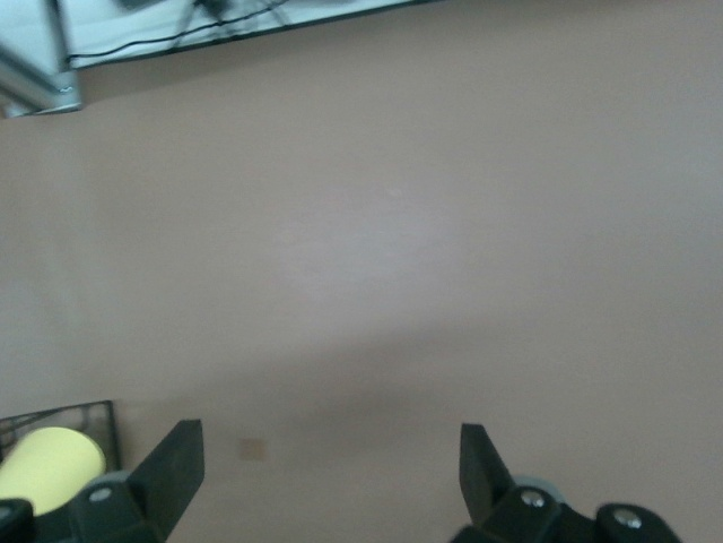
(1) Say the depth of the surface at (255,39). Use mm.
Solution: About 500 mm.
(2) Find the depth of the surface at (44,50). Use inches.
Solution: About 19.5 in.
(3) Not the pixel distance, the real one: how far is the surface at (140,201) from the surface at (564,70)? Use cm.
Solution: About 50.7 cm.
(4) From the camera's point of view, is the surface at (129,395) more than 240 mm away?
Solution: Yes.
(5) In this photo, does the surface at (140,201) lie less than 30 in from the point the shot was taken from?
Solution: Yes.
